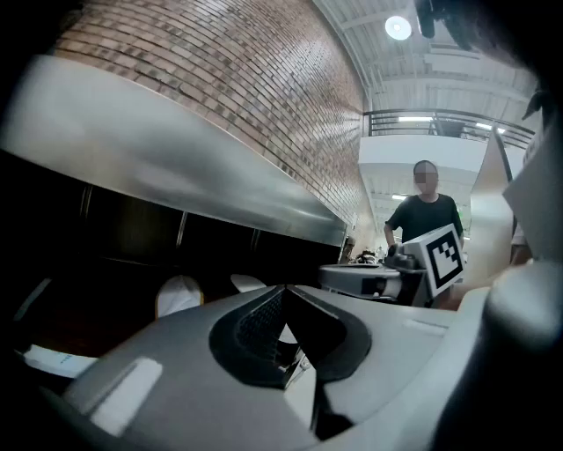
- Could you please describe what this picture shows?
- This is a wide-angle view past a dark gripper and pale machine parts, with a person in a dark shirt standing near a black-and-white square marker, a tiled wall and a long metallic panel to the left, and a railing up above.
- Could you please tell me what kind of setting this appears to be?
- It appears to be a bright indoor space with a high white ceiling and an upper level.
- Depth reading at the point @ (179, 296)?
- Approximately 214 mm
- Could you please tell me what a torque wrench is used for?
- A torque wrench is used to tighten bolts or nuts to a specific torque.
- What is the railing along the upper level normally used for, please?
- It is normally used to keep people from falling over the edge.
